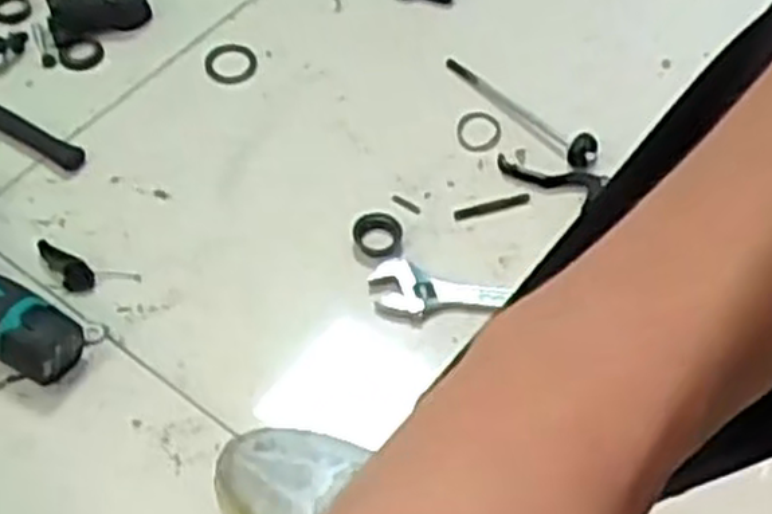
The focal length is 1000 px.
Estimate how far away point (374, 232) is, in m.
0.860
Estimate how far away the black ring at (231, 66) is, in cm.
96.4
